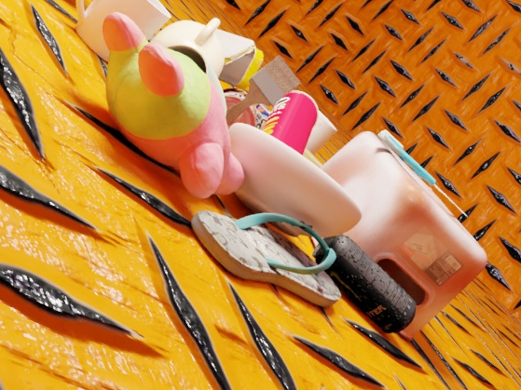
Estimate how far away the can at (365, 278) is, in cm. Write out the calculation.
Edge pixels: (326, 239), (412, 320)
Real span parallel to the image plane ~ 14.1 cm
Span in pixels = sqrt((412 - 326)**2 + (320 - 239)**2) = 118 px
Focal length ~ 860 px
Distance = focal length * real span / span in pixels = 860 * 14.1 / 118 = 102.8 cm
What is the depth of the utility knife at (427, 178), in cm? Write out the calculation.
Edge pixels: (380, 131), (465, 216)
Real span parallel to the image plane ~ 16.4 cm
Span in pixels = sqrt((465 - 380)**2 + (216 - 131)**2) = 120 px
Distance = focal length * real span / span in pixels = 860 * 16.4 / 120 = 117.5 cm
